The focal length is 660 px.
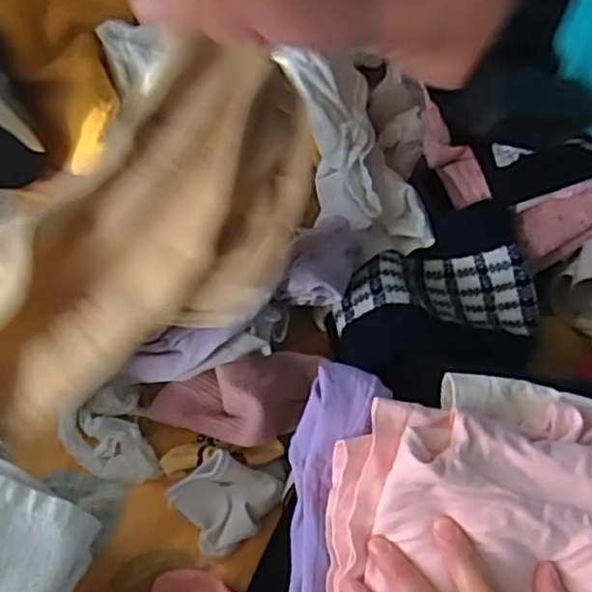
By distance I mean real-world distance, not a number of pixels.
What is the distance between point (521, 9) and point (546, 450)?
0.218 metres

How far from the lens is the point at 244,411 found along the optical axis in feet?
1.510

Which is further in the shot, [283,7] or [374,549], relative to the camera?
[374,549]

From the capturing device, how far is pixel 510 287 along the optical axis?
54.0cm

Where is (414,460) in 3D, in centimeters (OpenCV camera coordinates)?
(6.2, 8.9, 34.2)

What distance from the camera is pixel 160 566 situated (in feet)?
1.472

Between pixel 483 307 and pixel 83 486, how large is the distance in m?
0.345

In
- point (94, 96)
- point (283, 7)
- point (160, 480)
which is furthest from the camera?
point (94, 96)

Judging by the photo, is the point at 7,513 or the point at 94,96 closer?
the point at 7,513

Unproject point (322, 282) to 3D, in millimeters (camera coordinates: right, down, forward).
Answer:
(17, -6, 483)

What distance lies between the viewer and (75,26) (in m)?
0.673

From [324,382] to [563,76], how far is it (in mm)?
192

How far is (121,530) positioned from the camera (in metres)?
0.464

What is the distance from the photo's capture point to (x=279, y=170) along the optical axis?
39.9 cm

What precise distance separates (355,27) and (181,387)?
275 mm

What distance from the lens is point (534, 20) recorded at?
328 millimetres

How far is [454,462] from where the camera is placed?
1.146 ft

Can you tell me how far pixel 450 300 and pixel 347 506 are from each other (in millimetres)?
230

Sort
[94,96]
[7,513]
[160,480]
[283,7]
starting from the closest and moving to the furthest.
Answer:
1. [283,7]
2. [7,513]
3. [160,480]
4. [94,96]

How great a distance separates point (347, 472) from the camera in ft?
1.200

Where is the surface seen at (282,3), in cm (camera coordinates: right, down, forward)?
(-0.7, -11.7, 29.3)

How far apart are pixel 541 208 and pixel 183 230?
1.024 ft
